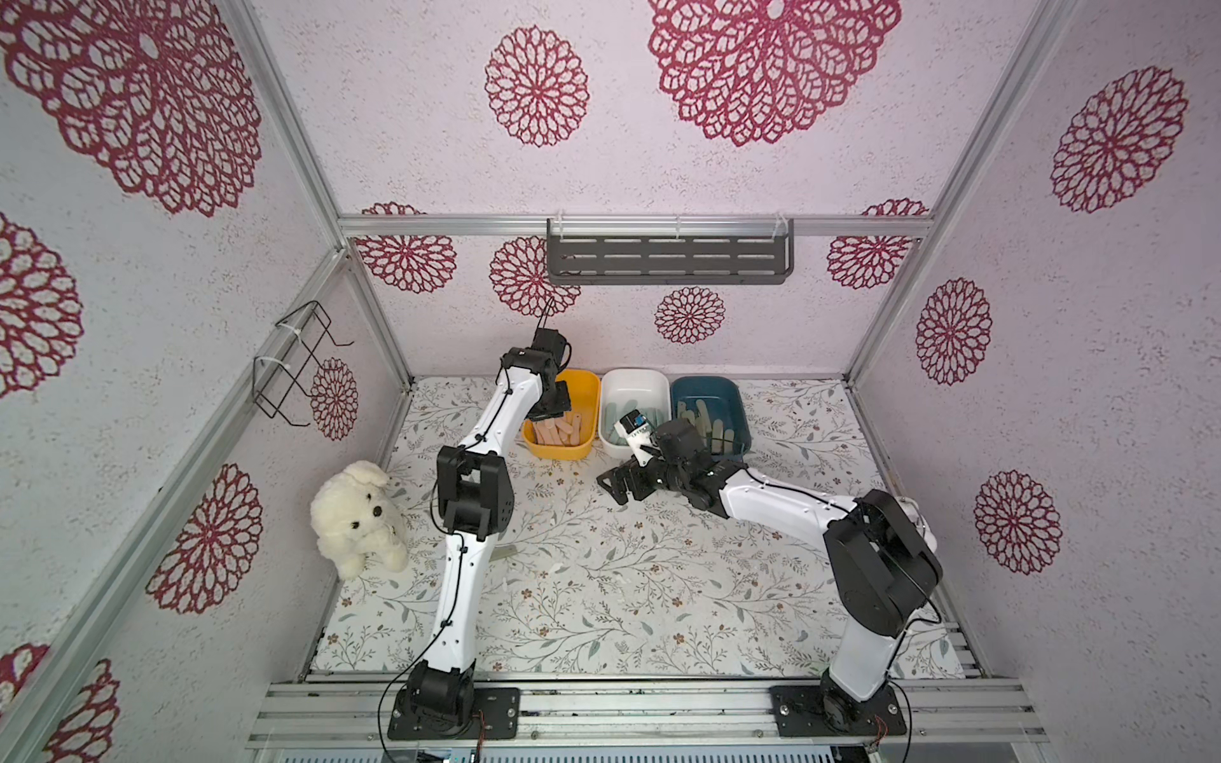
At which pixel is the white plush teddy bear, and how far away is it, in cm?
(356, 517), 78.5 cm
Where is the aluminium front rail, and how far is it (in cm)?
(377, 709), 70.0 cm
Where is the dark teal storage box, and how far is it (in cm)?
(724, 397), 116.3 cm
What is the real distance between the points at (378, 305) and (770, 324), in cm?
93.2
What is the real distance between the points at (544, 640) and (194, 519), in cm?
54.7
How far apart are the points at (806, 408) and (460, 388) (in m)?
0.879
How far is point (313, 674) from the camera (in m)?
0.821
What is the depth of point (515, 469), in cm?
106.0
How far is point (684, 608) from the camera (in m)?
0.865
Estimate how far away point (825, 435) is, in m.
1.122
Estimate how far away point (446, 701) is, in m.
0.651
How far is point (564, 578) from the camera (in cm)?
90.5
